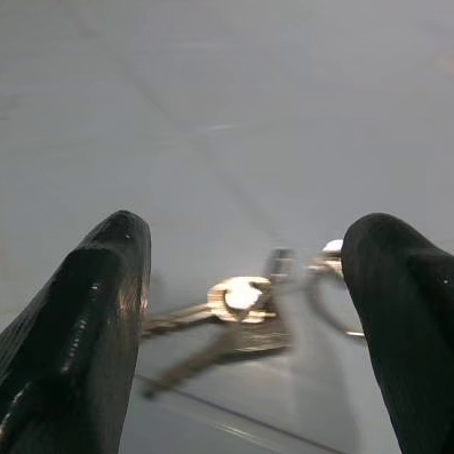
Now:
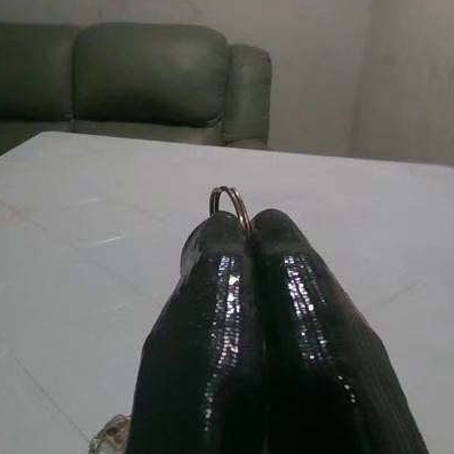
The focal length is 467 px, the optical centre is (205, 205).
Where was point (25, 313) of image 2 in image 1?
[211, 102]
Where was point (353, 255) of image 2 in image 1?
out of view
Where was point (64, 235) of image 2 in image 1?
[237, 26]
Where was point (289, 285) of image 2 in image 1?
on the gripper
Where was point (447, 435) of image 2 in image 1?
out of view
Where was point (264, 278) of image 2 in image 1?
on the gripper
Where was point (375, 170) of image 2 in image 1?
out of view
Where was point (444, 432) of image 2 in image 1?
out of view
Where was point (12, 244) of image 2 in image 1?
[178, 25]
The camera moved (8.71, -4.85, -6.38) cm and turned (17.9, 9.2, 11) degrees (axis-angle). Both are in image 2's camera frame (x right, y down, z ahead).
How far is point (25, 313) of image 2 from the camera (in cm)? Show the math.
Match in image 1: (211, 102)
Lens distortion: small
Without the rotation = (211, 102) rotated by (-17.9, -9.2, -11) degrees = (130, 257)
Disparity in x = 130 − 25 = 105 px
Pixels from centre = 130 − 205 = -75 px
Depth = (focal length × move right − pixels from centre × move ahead) / disparity = (467 × 8.71 − (-75) × (-6.38)) / 105 = (4067.57 − 478.5) / 105 = 3589.07 / 105 = 34.2 cm
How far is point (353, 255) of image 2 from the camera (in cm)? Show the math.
Match in image 1: out of view, so can't triangulate
Depth ≈ 46.4 cm
